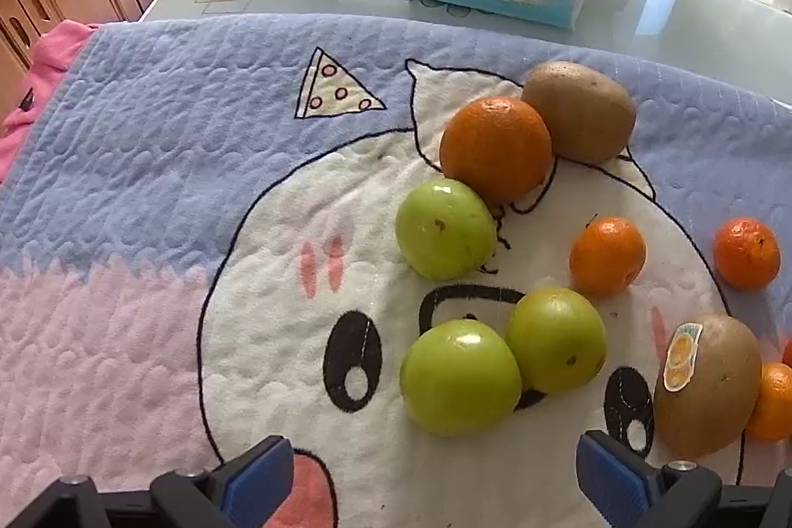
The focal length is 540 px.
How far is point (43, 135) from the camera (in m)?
0.28
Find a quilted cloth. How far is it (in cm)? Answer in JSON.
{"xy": [181, 278], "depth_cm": 25.9}
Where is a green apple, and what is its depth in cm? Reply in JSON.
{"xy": [460, 382], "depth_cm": 21.0}
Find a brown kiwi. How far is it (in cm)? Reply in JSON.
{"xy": [700, 417], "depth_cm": 21.0}
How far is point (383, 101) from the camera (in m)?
0.30
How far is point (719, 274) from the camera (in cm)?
27.2
